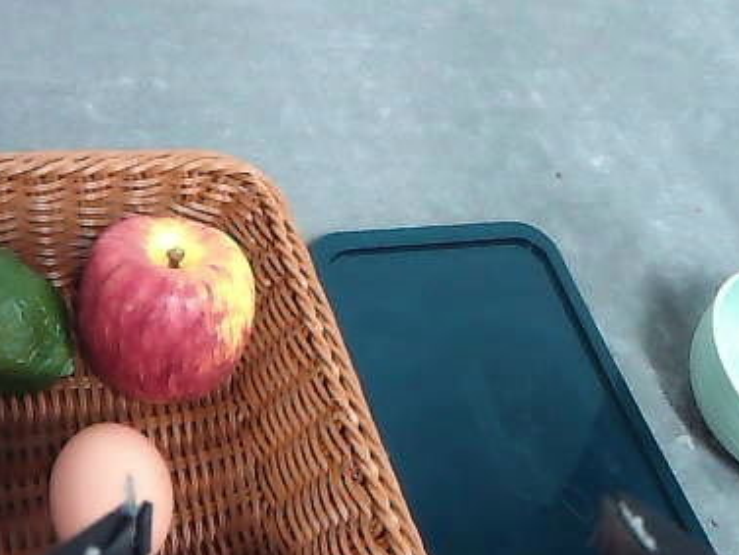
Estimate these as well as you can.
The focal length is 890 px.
The depth of the spot at pixel (81, 165) is 38.5cm.
Measured from the camera, the spot at pixel (657, 430) is 49.1cm away.
The z-distance from the camera to the spot at pixel (730, 214) is 63.6cm.
